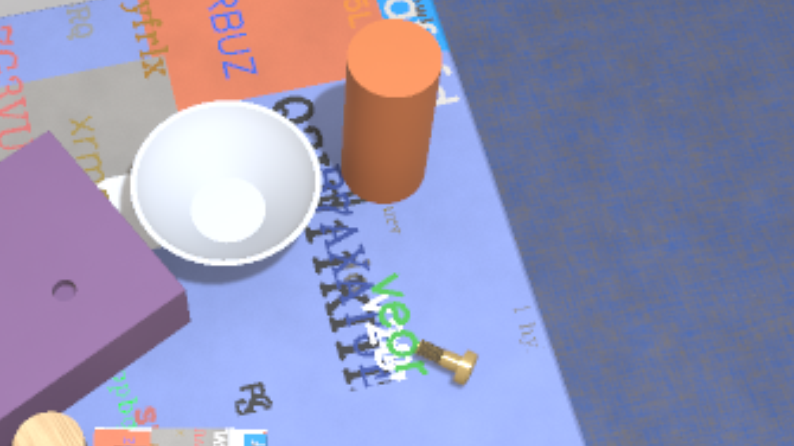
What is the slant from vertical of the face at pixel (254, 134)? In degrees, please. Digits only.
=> 40
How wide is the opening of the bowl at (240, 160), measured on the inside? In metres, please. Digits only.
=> 0.08
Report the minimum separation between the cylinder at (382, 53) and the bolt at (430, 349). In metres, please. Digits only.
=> 0.07
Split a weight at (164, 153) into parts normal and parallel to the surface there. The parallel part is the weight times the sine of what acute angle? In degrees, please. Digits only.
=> 52
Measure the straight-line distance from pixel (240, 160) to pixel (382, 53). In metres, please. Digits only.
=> 0.10
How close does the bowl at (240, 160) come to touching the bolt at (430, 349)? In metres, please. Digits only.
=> 0.07
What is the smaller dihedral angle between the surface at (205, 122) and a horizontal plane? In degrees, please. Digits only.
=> 53
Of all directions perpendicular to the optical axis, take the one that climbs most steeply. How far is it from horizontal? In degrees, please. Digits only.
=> 29
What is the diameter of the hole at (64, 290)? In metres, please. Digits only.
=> 0.01
